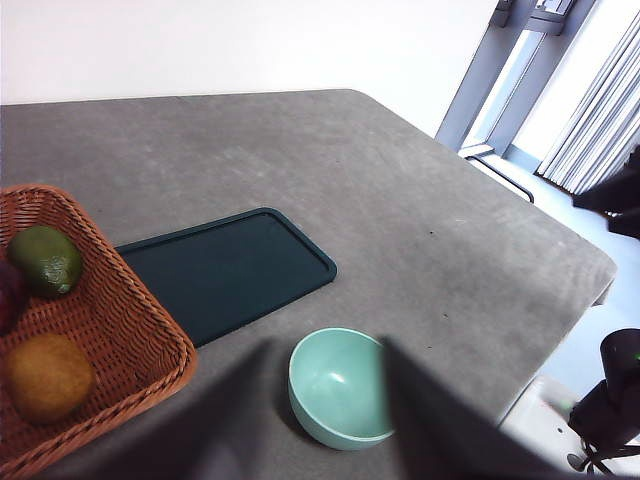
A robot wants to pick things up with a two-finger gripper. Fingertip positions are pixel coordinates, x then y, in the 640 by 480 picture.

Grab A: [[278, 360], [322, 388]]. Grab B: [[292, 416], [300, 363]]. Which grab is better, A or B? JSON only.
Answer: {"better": "A", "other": "too_narrow"}

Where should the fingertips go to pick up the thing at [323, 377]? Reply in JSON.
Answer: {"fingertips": [[262, 362], [334, 393]]}

